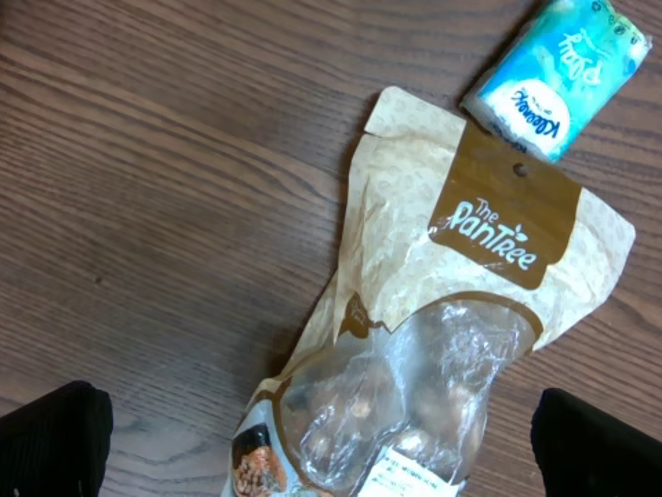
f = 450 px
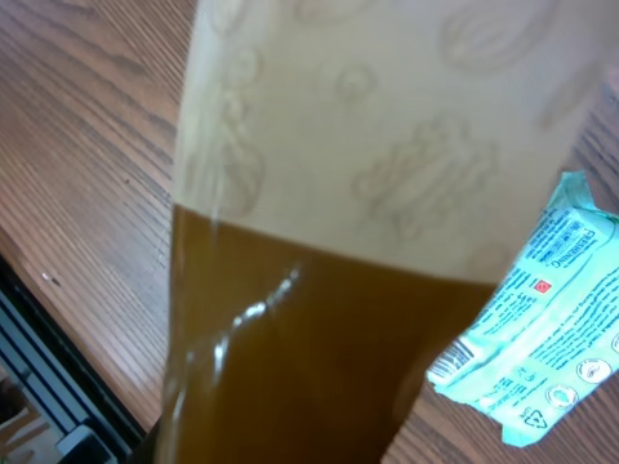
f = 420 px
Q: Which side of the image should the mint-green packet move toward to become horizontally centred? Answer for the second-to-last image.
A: left
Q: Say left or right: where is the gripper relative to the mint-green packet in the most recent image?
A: left
